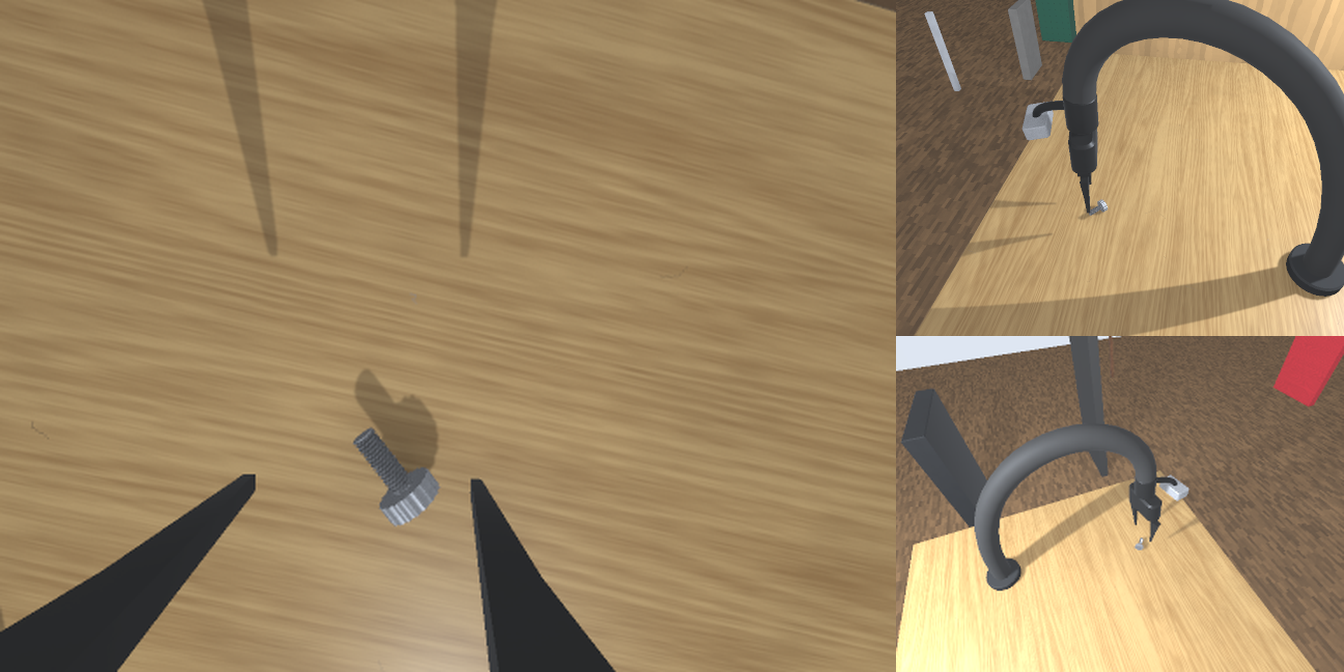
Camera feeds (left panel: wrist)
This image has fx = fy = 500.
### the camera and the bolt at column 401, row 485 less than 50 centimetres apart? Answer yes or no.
yes

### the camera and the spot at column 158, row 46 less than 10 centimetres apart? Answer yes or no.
no

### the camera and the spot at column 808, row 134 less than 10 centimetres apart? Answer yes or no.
no

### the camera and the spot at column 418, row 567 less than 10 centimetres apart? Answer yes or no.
no

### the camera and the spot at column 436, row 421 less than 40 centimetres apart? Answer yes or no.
yes

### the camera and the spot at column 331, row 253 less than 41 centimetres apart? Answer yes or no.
yes

